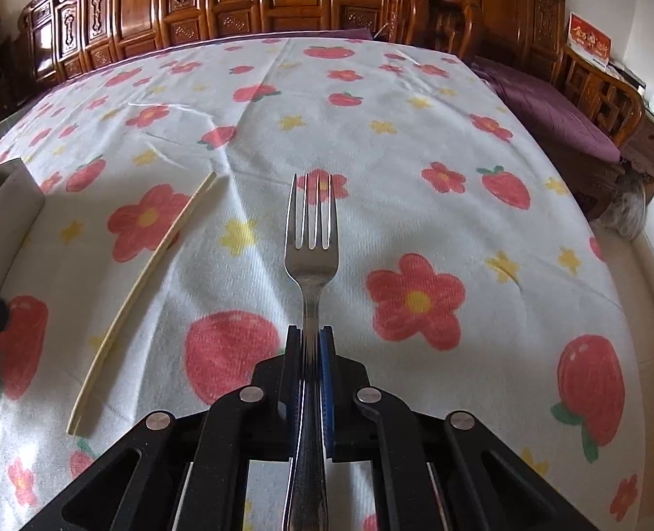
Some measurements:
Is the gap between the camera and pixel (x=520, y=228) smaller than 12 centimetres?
No.
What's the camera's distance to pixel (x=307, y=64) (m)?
Looks like 0.344 metres.
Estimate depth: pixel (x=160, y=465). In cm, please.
That's 5.1 centimetres.
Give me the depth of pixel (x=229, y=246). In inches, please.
The camera is 6.6 inches from pixel (x=229, y=246).
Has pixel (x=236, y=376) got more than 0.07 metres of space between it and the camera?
Yes.
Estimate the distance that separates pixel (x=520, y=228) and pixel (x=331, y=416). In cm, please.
19.3 centimetres
